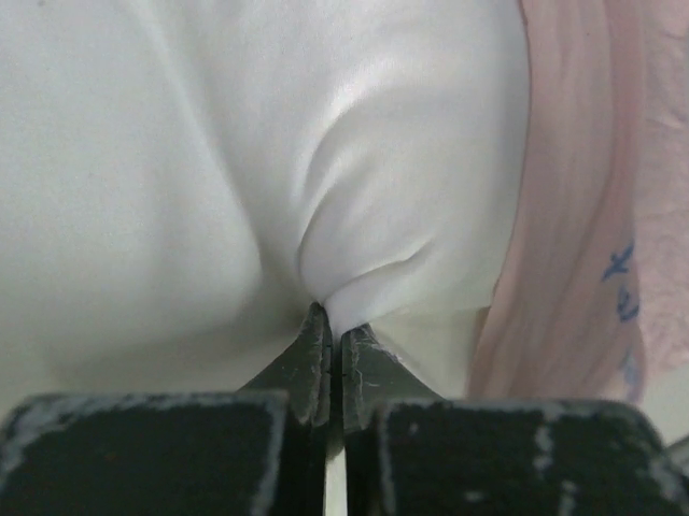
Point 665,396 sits 53.6 centimetres from the camera.
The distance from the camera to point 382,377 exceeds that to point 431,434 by 5.4 centimetres.
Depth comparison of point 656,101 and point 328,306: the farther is point 656,101.
